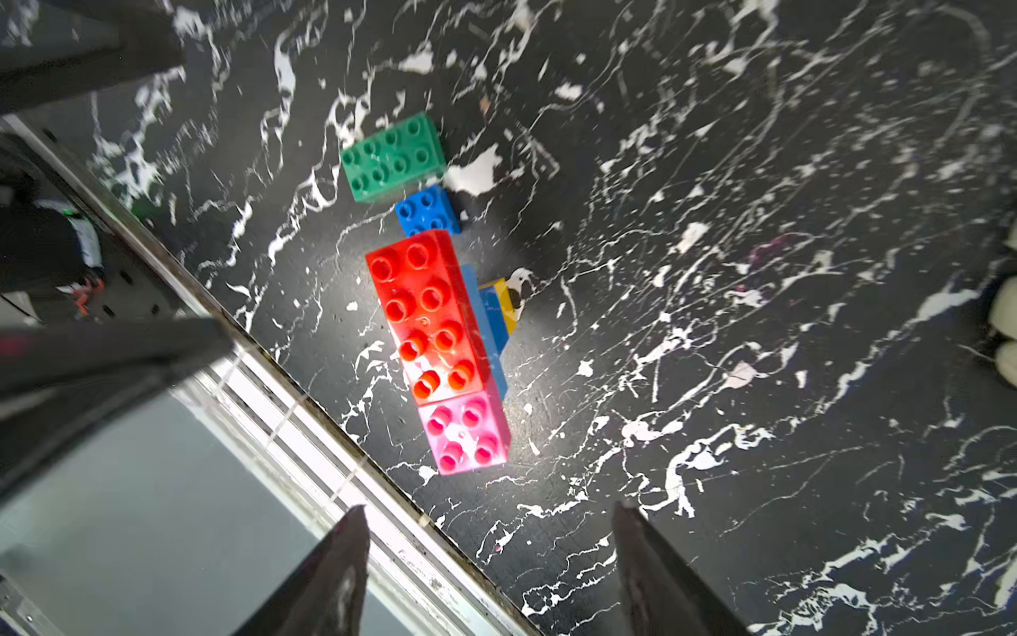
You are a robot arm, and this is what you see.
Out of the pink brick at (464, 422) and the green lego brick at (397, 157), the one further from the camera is the green lego brick.
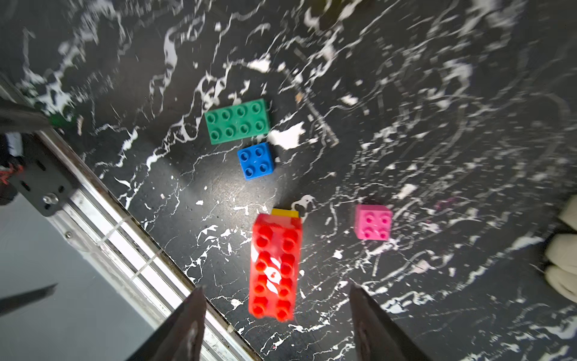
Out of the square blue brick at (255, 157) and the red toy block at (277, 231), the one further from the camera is the square blue brick.
